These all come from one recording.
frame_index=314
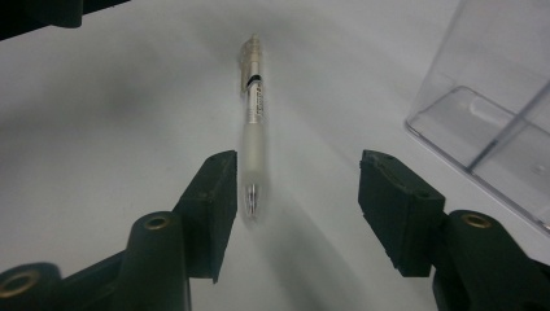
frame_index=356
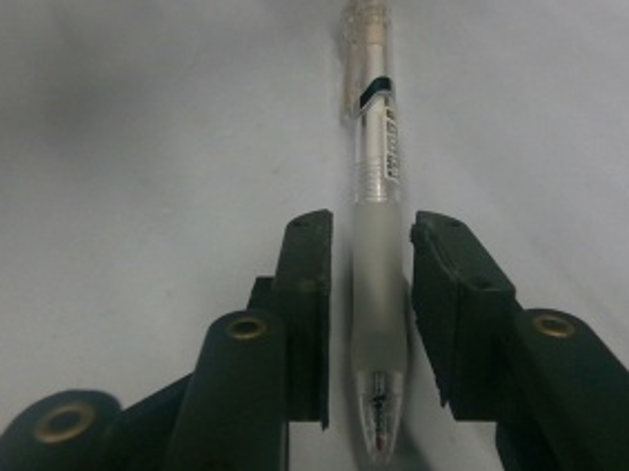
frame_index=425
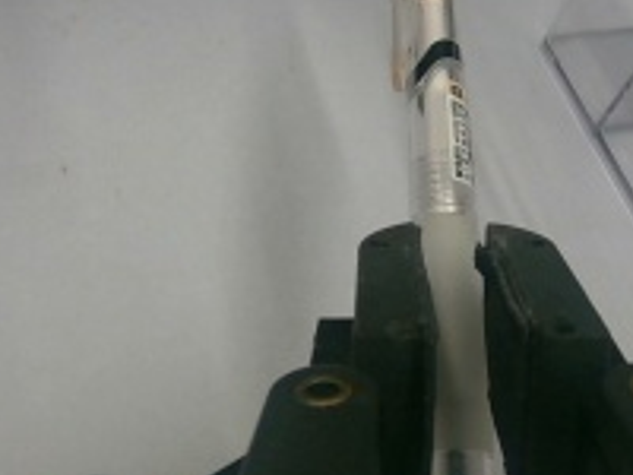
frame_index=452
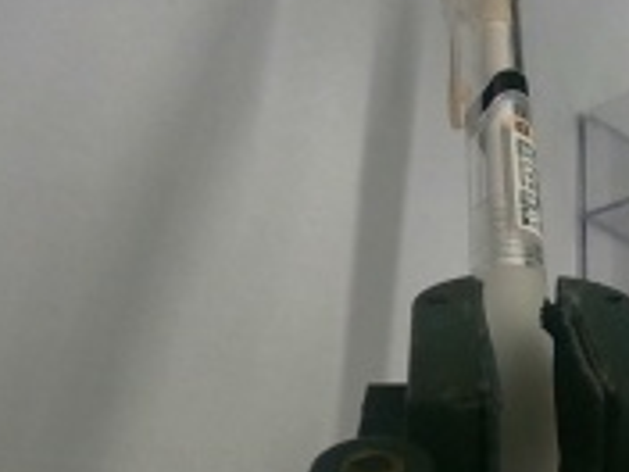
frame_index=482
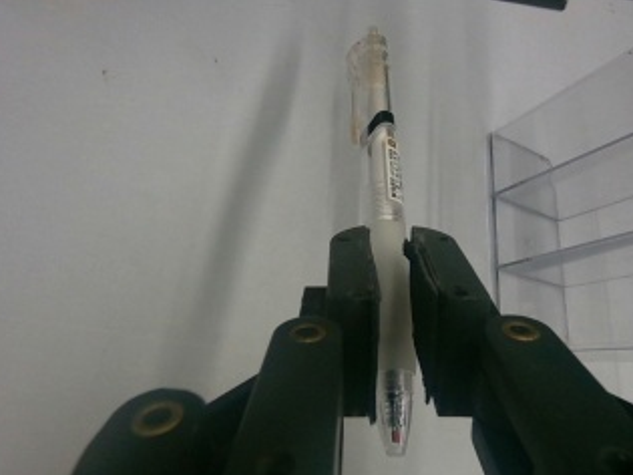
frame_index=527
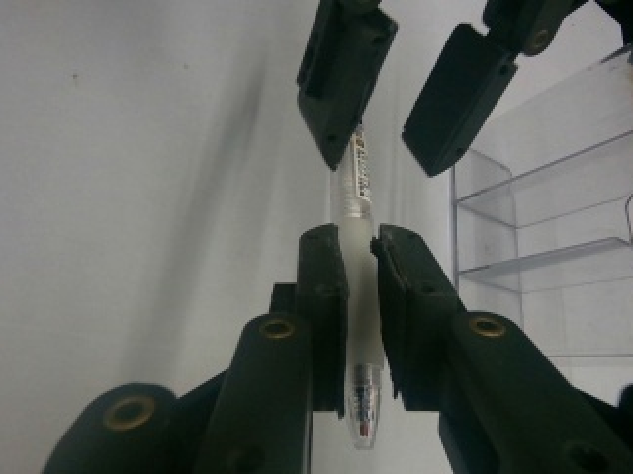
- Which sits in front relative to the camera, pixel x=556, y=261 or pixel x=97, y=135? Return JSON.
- {"value": "pixel x=97, y=135"}
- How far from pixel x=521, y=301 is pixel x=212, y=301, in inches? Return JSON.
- {"value_in": 5.2}
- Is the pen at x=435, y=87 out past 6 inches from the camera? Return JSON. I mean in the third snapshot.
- {"value": false}
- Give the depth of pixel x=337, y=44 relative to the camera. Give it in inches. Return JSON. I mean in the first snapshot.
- {"value_in": 8.4}
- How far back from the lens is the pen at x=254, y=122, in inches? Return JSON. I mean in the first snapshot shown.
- {"value_in": 6.8}
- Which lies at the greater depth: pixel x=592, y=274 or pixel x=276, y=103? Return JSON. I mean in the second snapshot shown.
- {"value": "pixel x=276, y=103"}
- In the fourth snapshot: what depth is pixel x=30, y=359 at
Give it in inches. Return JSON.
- {"value_in": 5.9}
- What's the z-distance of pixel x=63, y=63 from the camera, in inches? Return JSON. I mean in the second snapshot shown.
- {"value_in": 6.2}
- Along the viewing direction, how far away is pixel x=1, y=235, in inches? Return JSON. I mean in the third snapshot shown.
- {"value_in": 6.7}
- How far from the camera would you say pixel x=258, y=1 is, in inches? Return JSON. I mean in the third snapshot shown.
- {"value_in": 8.7}
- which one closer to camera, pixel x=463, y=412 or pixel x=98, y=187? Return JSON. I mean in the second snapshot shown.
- {"value": "pixel x=463, y=412"}
